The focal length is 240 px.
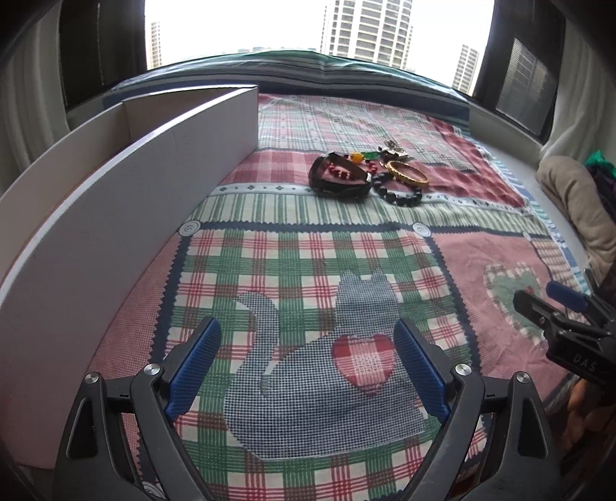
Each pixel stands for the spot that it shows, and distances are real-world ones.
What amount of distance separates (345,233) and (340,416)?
6.32 inches

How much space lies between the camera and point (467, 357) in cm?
14.8

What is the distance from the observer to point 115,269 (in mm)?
141

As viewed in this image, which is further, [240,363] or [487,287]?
[487,287]

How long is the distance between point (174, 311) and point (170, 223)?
0.288 ft

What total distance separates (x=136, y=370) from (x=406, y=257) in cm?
24.8

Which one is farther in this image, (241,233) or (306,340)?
(241,233)

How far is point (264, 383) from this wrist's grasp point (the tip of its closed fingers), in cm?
5.3

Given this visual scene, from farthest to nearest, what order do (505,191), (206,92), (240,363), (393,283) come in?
(505,191), (206,92), (393,283), (240,363)

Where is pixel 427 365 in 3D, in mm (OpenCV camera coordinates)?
(46, 41, 74)

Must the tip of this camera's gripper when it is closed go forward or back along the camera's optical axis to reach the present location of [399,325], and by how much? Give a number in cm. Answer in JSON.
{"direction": "back", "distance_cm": 2.3}

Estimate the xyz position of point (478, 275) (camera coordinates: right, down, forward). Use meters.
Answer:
(0.185, 0.022, 0.205)

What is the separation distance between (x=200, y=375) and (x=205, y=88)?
1.160ft

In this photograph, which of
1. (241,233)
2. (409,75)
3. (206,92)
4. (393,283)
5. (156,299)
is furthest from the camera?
(409,75)

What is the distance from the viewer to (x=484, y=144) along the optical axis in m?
0.576

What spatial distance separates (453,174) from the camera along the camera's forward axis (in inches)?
13.61

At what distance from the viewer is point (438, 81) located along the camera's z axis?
1.991 ft

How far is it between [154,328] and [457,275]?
27.3cm

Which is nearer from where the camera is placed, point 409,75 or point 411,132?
point 411,132

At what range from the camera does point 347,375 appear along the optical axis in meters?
0.140

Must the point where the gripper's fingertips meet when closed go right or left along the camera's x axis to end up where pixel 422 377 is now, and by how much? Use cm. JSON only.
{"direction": "right", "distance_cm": 4.6}

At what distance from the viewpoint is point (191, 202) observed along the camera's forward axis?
224 mm

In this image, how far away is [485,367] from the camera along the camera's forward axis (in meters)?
0.142

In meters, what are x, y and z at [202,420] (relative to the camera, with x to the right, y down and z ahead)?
(-0.063, 0.101, 0.110)

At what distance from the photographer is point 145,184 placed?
5.97 inches

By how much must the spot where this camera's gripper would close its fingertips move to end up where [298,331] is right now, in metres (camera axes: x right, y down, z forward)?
(-0.005, 0.018, 0.030)

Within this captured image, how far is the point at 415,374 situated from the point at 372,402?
65 mm
